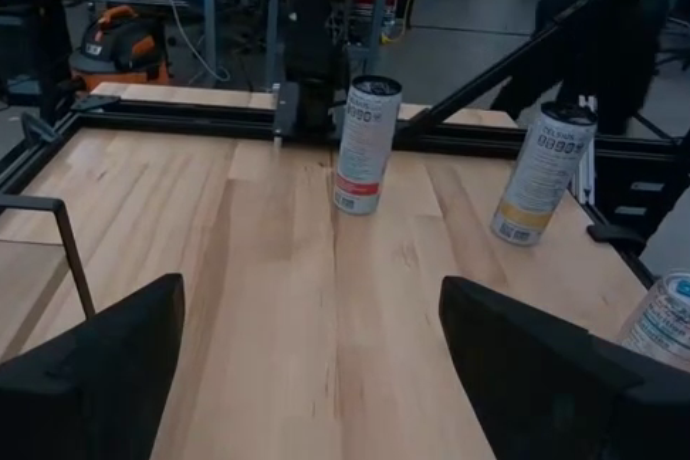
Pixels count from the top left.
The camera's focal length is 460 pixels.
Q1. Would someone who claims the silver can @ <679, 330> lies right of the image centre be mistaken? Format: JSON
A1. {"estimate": "no"}

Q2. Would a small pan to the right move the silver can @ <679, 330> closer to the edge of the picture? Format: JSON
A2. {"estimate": "no"}

